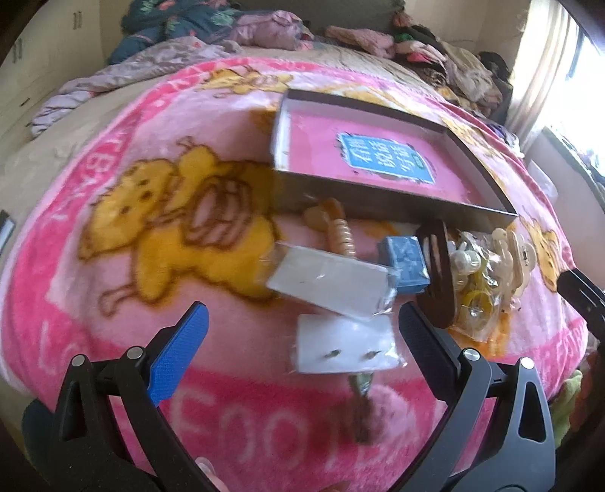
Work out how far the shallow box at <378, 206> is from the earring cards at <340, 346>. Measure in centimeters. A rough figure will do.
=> Approximately 12 centimeters.
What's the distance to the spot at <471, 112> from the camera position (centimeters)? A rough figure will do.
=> Approximately 113 centimeters.
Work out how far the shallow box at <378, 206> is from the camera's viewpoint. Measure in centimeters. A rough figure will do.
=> Approximately 19 centimeters.
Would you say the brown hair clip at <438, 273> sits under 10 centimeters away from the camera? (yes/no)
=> No.
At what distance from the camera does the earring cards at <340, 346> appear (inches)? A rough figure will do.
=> Approximately 5 inches.
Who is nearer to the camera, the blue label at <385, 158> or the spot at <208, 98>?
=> The blue label at <385, 158>.
